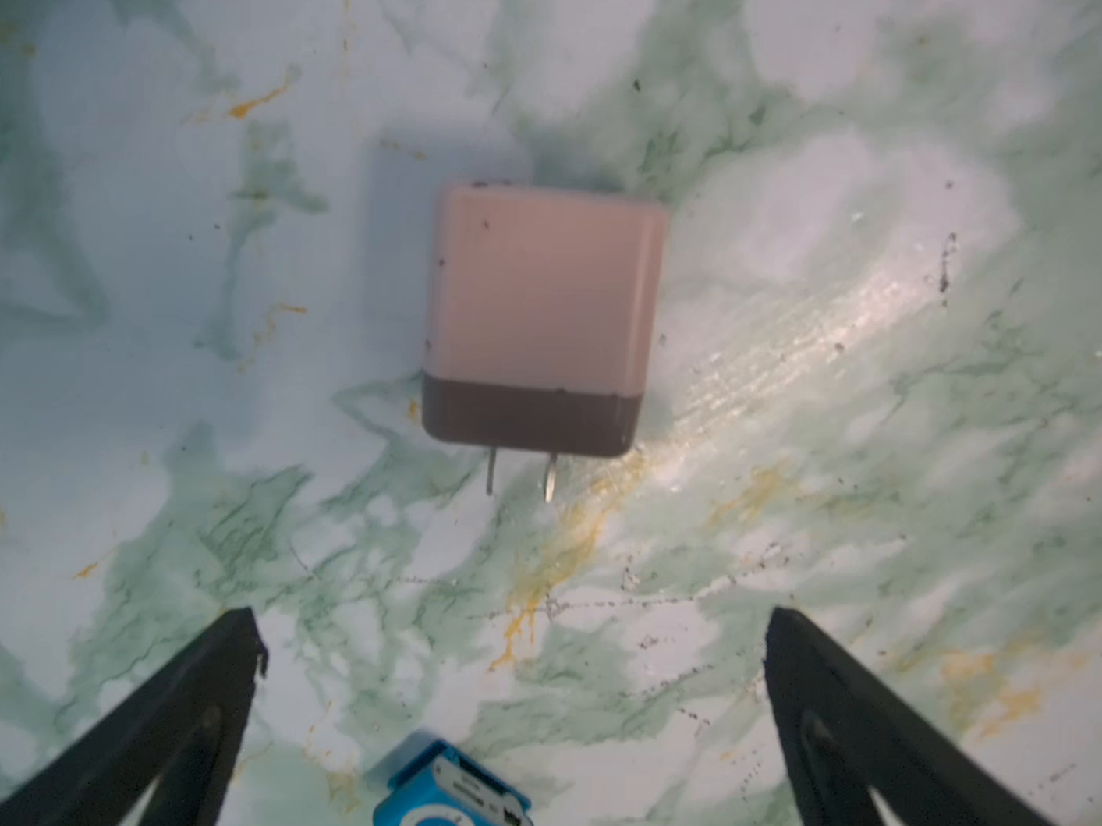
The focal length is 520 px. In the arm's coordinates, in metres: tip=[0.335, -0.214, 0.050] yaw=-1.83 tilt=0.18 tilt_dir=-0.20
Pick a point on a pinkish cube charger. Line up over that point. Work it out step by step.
Pinkish cube charger: pixel (546, 260)
Where the gripper would land: (501, 510)
Error right in the image ≈ 0.008 m
Error up in the image ≈ 0.063 m
Image right, in the arm's axes = (cos(yaw), sin(yaw)) = (cos(-1.83), sin(-1.83)) = (-0.256, -0.967)
Image up, in the arm's axes = (-sin(yaw), cos(yaw)) = (0.967, -0.256)
Move = error right · image right + error up · image up = 0.008 · (-0.256, -0.967) + 0.063 · (0.967, -0.256) = (0.059, -0.024) m
New position = tip + move = (0.335, -0.214) + (0.059, -0.024) = (0.394, -0.238) m
Length of the move = √(0.059² + (-0.024)²) = 0.064 m
Lined up already (within 0.02 m)? 0.064 ≥ 0.02, so no
